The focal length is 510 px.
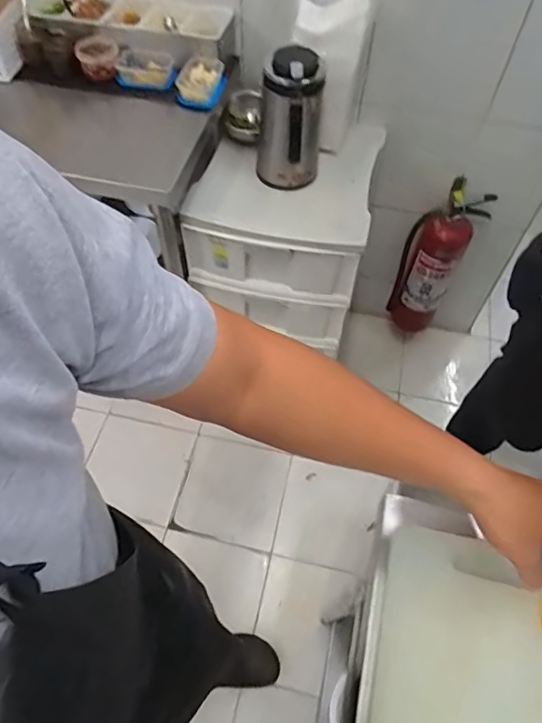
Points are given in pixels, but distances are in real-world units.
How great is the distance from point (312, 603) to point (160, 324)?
123.5 centimetres

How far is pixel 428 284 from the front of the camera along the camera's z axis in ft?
4.95

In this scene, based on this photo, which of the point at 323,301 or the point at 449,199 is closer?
the point at 323,301

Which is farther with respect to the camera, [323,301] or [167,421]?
[167,421]

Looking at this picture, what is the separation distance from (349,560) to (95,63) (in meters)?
1.38

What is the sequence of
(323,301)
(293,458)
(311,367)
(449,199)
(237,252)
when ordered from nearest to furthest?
(311,367) → (237,252) → (323,301) → (449,199) → (293,458)

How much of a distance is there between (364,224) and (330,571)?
0.91 m

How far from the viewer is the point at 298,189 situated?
1.17 meters

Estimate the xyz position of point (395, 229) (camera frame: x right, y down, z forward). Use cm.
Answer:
(38.2, -40.5, 158.4)

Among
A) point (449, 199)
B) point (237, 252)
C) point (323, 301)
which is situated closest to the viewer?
point (237, 252)

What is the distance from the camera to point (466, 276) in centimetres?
157.4

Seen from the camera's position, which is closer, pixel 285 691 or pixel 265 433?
pixel 265 433

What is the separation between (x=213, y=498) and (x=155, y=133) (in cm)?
99.2

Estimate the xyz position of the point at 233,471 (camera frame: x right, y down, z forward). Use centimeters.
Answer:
(-11.5, 33.3, 156.4)

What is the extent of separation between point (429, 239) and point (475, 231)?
15.3 cm

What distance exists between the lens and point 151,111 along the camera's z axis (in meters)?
1.20

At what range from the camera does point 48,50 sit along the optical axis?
3.839 ft

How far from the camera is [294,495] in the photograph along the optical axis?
152.3cm

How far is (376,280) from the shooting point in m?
1.74

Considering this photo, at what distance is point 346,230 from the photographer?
1068 millimetres

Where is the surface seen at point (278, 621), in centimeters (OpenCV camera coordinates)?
(1.9, 67.8, 134.4)

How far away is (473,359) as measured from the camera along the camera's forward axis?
72.10 inches

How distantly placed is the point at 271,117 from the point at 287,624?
122.8cm
